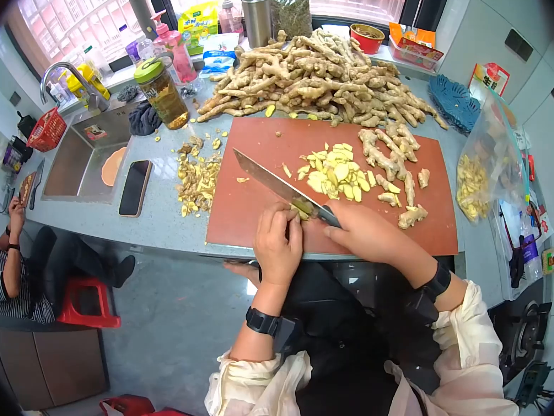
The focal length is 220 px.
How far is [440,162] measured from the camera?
0.417 meters

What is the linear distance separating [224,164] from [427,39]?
85.4 centimetres

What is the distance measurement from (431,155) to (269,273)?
0.457 m

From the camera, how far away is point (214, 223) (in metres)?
0.406

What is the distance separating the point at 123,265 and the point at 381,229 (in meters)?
1.505

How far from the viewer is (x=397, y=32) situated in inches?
19.19

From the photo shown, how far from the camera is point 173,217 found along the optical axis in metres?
0.431

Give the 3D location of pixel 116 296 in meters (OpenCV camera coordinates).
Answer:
(-1.151, 0.636, 1.149)

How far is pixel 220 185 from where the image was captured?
0.437 m

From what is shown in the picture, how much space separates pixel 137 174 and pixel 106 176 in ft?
1.328

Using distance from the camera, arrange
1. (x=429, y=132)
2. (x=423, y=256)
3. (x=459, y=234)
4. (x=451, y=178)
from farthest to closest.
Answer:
(x=429, y=132), (x=451, y=178), (x=459, y=234), (x=423, y=256)

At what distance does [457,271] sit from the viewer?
37.0 centimetres

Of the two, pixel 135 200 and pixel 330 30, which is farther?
pixel 330 30

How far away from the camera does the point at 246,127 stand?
18.95 inches

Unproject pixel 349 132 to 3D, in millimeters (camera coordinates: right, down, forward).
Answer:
(165, -171, 455)

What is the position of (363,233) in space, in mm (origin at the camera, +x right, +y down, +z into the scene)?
(111, 34, 266)

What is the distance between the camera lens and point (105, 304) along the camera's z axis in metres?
1.020

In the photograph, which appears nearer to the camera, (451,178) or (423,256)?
(423,256)

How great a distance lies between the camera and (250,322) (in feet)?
1.086

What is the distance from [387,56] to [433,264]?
686 millimetres

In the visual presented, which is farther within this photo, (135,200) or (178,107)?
(178,107)

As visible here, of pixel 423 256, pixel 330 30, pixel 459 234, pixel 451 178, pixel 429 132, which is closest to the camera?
pixel 423 256

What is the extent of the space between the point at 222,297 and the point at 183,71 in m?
1.060
